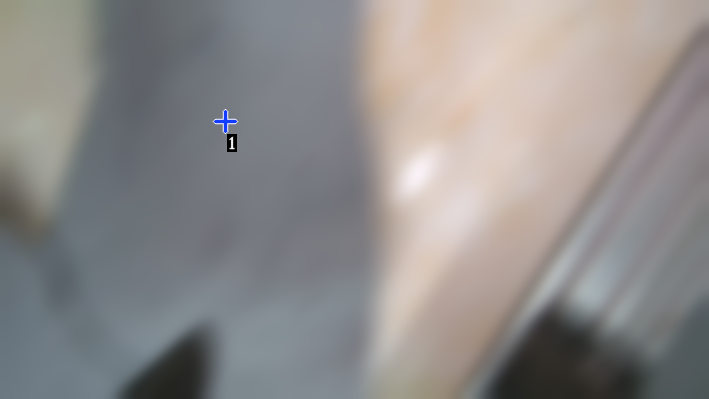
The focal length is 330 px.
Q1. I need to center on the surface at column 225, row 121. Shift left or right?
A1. left

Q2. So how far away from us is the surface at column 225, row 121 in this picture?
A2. 12.6 cm

